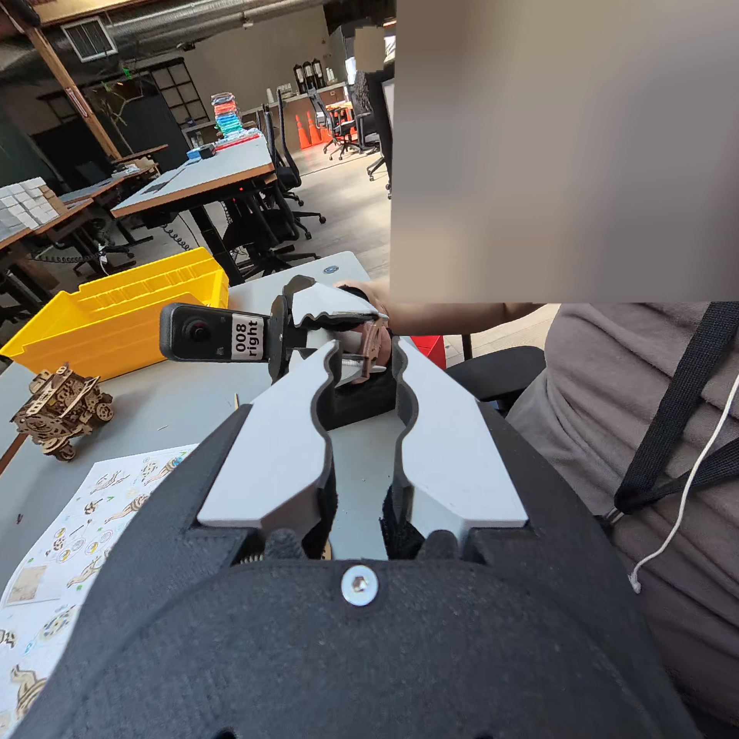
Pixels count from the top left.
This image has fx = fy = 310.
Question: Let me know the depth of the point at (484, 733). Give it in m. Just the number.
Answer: 0.04

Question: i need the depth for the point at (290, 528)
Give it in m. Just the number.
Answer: 0.07

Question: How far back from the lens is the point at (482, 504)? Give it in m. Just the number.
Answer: 0.07

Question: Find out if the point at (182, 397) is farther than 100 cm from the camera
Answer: no

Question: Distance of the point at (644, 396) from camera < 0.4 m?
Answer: yes

